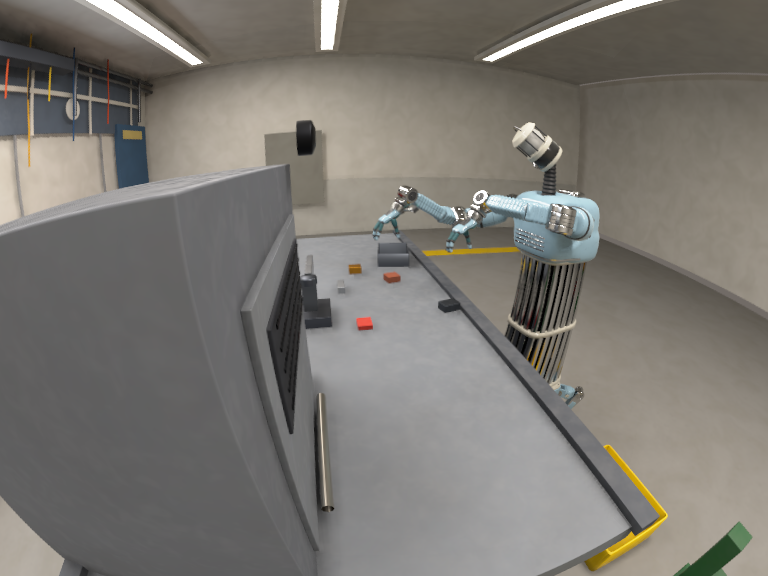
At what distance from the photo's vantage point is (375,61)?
16.935ft

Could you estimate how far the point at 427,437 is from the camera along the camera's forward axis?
0.684m

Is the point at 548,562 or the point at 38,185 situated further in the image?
the point at 38,185

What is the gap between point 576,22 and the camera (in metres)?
2.599

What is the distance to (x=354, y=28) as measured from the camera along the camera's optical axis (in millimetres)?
3824

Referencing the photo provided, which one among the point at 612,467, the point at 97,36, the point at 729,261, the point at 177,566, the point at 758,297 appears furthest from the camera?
the point at 729,261

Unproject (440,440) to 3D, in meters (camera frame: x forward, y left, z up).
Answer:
(0.673, -0.121, -0.327)

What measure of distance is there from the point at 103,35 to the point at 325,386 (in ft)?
15.453

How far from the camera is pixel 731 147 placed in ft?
9.781

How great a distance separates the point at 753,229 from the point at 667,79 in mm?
3106

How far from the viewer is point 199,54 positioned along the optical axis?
3.649 m

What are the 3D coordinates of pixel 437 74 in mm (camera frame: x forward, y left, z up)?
(5415, -993, 3962)

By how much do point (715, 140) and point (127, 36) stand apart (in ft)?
28.194

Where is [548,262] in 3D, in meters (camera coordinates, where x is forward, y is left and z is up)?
(1.332, -0.700, 0.108)

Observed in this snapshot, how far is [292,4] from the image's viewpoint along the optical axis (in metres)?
2.863

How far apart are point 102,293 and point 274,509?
0.763 feet

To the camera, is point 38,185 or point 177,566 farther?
point 38,185

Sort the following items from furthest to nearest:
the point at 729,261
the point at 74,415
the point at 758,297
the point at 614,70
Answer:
the point at 614,70 > the point at 729,261 > the point at 758,297 > the point at 74,415

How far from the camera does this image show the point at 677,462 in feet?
4.080

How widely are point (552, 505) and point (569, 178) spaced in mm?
7811

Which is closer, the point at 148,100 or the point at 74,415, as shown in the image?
the point at 74,415

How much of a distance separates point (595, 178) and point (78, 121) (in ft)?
31.549

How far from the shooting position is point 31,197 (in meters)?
2.208
